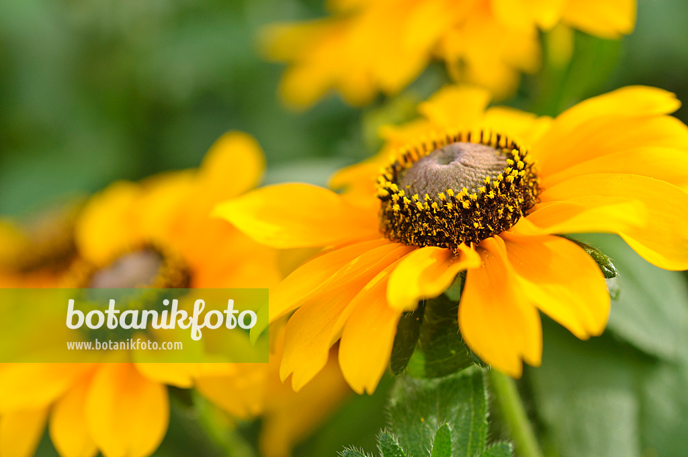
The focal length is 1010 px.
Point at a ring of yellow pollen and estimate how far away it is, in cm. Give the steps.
Location: (455, 190)
Endpoints: (381, 208), (534, 171)
Span in pixels = sqrt((534 - 381)^2 + (208 - 171)^2) = 157 px
True span ≈ 2.0 cm
Distance from the camera = focal length * true span / span in pixels = 1010 * 2.0 / 157 = 12.9 cm
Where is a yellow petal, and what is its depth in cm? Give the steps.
Location: (297, 217)
Endpoints: (216, 210), (376, 224)
Span in pixels = sqrt((376 - 216)^2 + (224 - 210)^2) = 161 px
True span ≈ 2.2 cm
Distance from the camera = focal length * true span / span in pixels = 1010 * 2.2 / 161 = 13.8 cm
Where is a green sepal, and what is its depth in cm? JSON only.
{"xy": [439, 342], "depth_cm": 12.0}
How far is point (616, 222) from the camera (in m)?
0.111
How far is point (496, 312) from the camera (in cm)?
10.9
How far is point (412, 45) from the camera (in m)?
0.159
